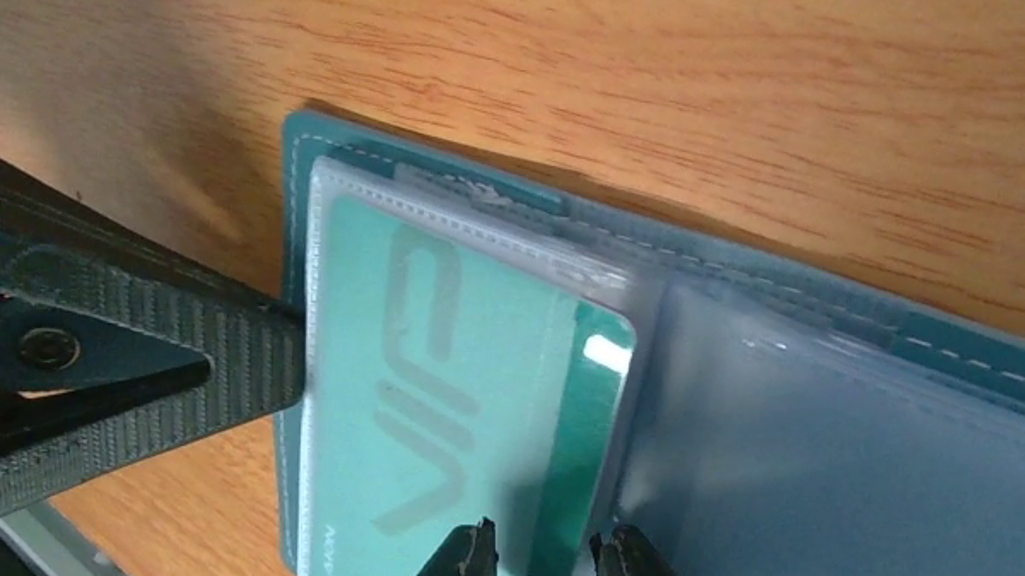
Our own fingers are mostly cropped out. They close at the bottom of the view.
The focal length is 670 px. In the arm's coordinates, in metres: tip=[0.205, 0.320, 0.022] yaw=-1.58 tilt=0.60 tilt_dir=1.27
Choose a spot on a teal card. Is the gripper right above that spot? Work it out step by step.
Teal card: pixel (465, 388)
Spot straight below the gripper: (555, 552)
Gap right in the picture ≈ -0.016 m
Gap up in the picture ≈ 0.022 m
Picture right, in the arm's axes = (cos(yaw), sin(yaw)) = (cos(-1.58), sin(-1.58)) = (-0.009, -1.000)
Picture up, in the arm's axes = (-sin(yaw), cos(yaw)) = (1.000, -0.009)
Move = gap right × picture right + gap up × picture up = -0.016 × (-0.009, -1.000) + 0.022 × (1.000, -0.009) = (0.022, 0.016) m
Target = tip + move = (0.205, 0.320) + (0.022, 0.016) = (0.227, 0.336) m
Length of the move = √(0.022² + 0.016²) = 0.027 m
Lined up (within 0.02 m)? 0.027 ≥ 0.02, so no
